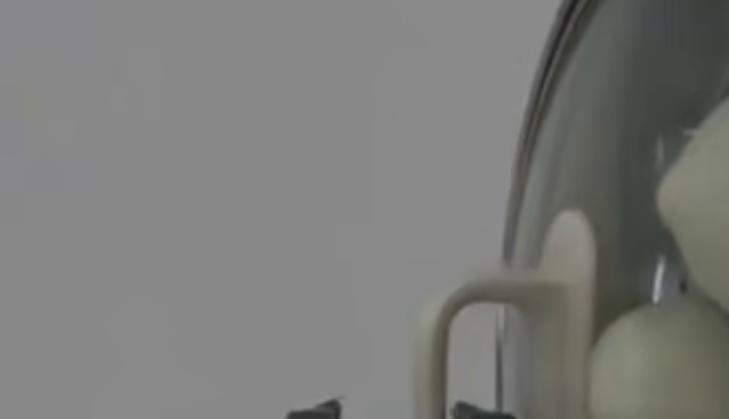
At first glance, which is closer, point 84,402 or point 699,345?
point 699,345

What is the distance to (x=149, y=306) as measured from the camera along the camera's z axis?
1.711ft

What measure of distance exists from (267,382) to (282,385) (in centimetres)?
1.1

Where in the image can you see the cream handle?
(441, 367)

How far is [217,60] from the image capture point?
1.706 ft

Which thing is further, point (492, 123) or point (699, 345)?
point (492, 123)

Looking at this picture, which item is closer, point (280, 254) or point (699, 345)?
point (699, 345)

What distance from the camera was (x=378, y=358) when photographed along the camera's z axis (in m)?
0.529

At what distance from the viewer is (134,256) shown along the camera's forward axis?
1.709 ft

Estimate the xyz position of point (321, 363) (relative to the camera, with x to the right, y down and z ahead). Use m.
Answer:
(-0.031, 0.114, 0.527)

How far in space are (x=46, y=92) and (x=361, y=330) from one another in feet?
0.916

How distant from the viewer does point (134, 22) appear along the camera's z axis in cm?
51.2

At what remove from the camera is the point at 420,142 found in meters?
0.532

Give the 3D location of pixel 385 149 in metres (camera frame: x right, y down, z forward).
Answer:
(0.015, -0.043, 0.531)

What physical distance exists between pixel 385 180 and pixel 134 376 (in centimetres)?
23.3

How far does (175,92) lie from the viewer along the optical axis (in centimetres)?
51.9

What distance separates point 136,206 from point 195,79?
100mm

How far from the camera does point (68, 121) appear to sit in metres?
0.510
